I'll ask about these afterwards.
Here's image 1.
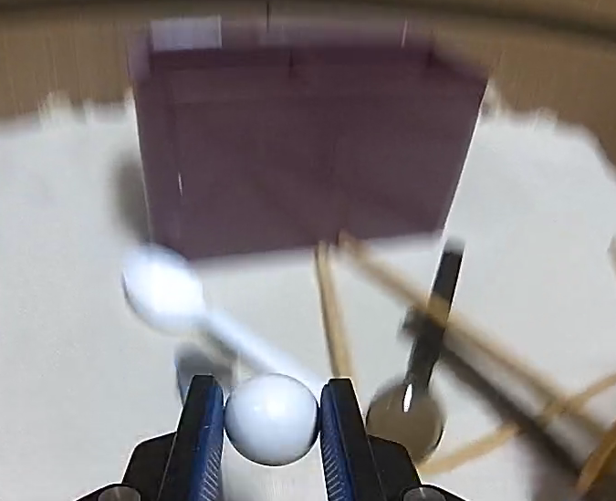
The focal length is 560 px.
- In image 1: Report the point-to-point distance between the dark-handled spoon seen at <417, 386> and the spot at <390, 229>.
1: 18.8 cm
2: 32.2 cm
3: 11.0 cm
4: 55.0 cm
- 3
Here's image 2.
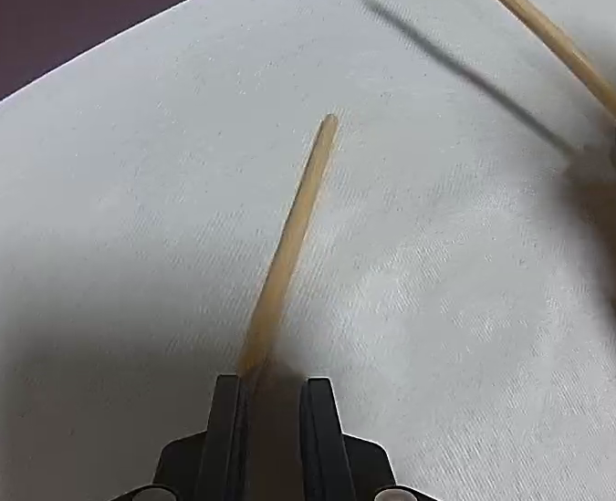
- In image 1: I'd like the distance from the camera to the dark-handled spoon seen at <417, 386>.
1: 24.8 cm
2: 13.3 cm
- 1
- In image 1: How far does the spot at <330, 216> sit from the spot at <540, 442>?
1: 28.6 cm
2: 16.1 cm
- 2
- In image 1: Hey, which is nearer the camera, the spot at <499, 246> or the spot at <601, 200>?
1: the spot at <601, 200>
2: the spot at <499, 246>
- 2
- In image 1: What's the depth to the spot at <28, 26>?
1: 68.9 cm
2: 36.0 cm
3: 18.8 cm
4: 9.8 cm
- 2
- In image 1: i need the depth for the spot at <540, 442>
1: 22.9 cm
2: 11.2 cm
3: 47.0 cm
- 1
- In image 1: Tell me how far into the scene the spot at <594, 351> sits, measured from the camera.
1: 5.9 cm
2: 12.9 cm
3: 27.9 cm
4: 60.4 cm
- 3
